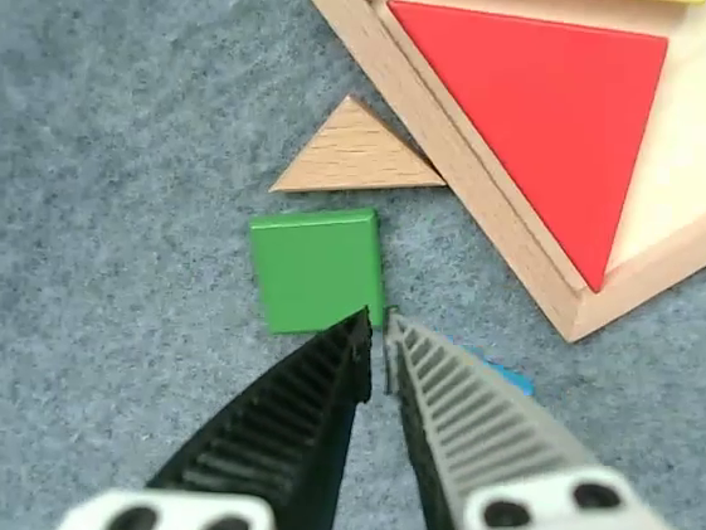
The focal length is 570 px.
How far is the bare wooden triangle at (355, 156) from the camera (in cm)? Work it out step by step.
Actual size ≈ 2.3 cm
Edges: (353, 98), (357, 189)
Size in pixels = √((357 - 353)² + (189 - 98)²) = 91 px
Depth = focal length · actual size / size in pixels = 570 · 2.3 / 91 = 14.4 cm
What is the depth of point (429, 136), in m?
0.147
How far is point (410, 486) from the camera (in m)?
0.202
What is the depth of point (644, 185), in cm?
15.6
